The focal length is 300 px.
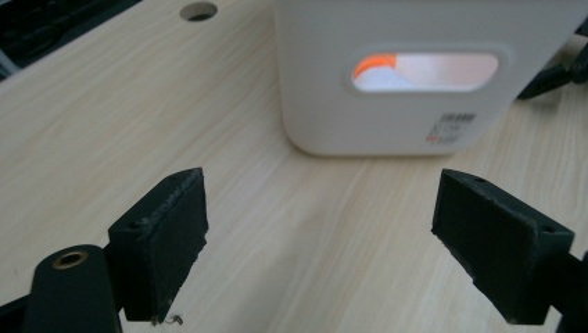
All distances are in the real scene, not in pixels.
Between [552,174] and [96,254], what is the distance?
0.329 metres

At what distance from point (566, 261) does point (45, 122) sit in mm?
379

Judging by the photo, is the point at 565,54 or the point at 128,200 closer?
the point at 128,200

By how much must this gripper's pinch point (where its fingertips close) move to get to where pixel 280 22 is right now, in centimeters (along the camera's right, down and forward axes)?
(-1.7, -8.8, 5.8)

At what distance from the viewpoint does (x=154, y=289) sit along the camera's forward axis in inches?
2.59

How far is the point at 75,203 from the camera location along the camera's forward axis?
24.2 centimetres

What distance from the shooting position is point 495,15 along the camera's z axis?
15.3 cm

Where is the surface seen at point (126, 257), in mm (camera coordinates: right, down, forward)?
(-35, 20, 64)

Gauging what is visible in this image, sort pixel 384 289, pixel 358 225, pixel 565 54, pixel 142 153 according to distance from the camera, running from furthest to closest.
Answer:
pixel 565 54
pixel 142 153
pixel 358 225
pixel 384 289

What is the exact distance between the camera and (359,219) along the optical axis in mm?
234

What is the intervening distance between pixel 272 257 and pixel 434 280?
0.115m

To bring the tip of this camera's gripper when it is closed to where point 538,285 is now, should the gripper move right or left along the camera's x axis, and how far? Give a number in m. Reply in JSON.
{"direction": "right", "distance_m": 0.043}

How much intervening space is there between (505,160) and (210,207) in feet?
0.849

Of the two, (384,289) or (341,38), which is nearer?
(341,38)

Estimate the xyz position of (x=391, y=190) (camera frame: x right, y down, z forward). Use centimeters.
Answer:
(8.2, 2.1, 24.8)

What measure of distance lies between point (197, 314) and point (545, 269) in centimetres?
19.4

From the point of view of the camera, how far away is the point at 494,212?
0.073 m

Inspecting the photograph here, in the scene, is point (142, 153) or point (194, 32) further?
point (194, 32)

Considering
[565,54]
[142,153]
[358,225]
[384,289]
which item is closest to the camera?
[384,289]

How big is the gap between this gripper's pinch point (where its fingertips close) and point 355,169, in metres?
0.153

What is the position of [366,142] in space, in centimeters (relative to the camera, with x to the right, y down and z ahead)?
(5.9, -1.9, 24.0)

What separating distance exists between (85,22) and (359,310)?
1.843m

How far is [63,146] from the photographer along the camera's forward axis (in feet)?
0.895

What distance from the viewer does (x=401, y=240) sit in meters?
0.225

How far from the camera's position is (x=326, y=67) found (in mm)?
181

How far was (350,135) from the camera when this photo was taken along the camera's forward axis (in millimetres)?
234

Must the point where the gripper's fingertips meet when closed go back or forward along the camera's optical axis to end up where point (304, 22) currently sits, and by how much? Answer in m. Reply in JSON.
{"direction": "forward", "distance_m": 0.046}
